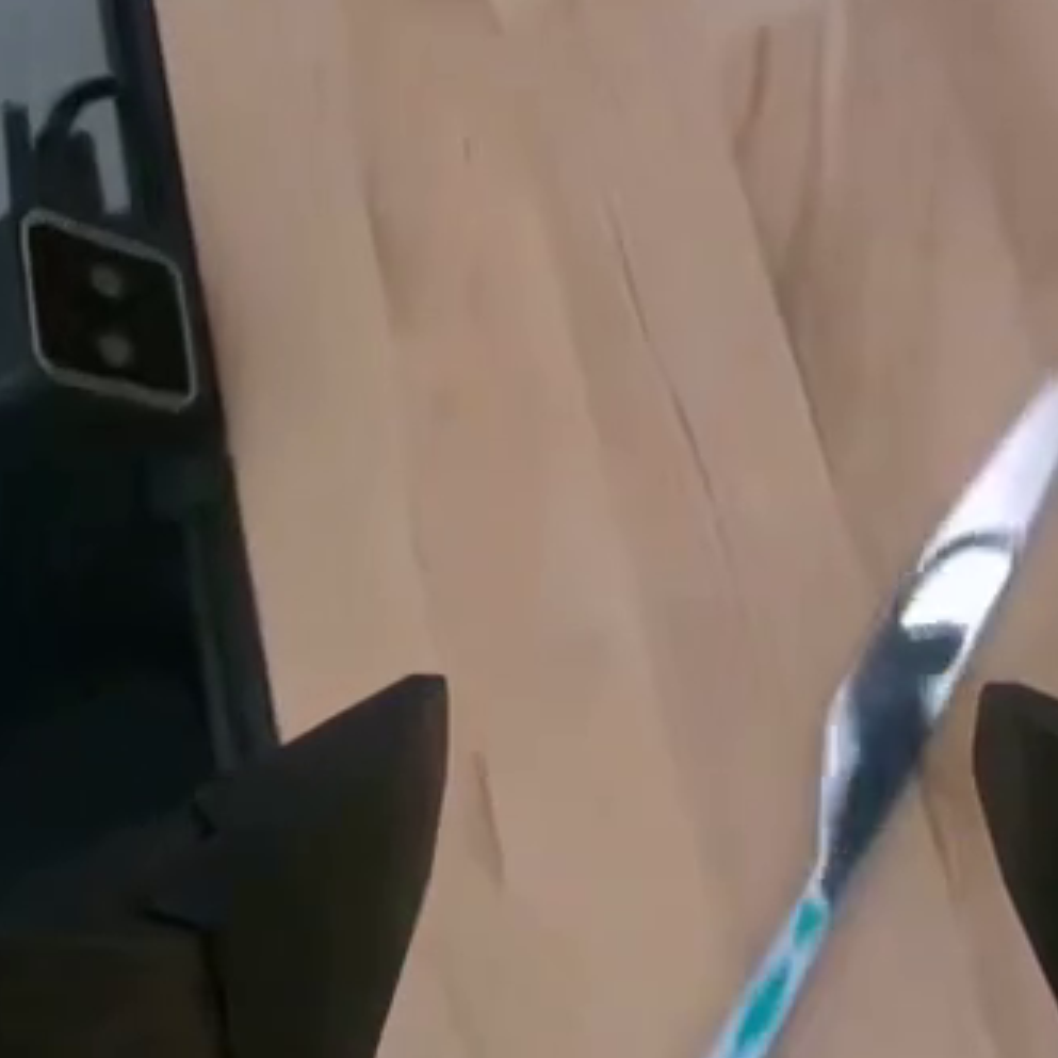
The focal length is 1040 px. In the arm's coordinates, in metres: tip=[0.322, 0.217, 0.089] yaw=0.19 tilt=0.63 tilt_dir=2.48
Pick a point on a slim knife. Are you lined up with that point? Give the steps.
Slim knife: pixel (918, 679)
Spot straight below the gripper: (912, 684)
Offset right in the image ≈ 0.001 m
Offset up in the image ≈ 0.001 m
Image right, in the arm's axes = (cos(yaw), sin(yaw)) = (cos(0.19), sin(0.19)) = (0.982, 0.189)
Image up, in the arm's axes = (-sin(yaw), cos(yaw)) = (-0.189, 0.982)
Move = offset right × image right + offset up × image up = 0.001 × (0.982, 0.189) + 0.001 × (-0.189, 0.982) = (0.001, 0.001) m
Goal = tip + move = (0.322, 0.217) + (0.001, 0.001) = (0.323, 0.218) m
Length of the move = √(0.001² + 0.001²) = 0.001 m
Lined up (within 0.02 m)? 0.001 < 0.02, so yes
